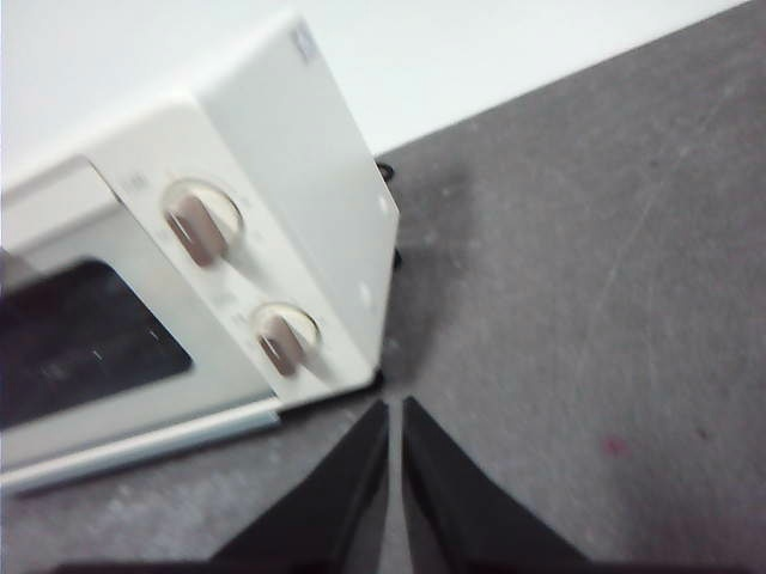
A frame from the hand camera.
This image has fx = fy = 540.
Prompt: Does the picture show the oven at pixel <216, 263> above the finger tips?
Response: yes

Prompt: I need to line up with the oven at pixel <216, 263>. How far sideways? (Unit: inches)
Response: left by 4 inches

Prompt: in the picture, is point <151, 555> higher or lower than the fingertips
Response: lower

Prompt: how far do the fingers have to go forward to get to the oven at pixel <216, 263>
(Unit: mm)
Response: about 153 millimeters

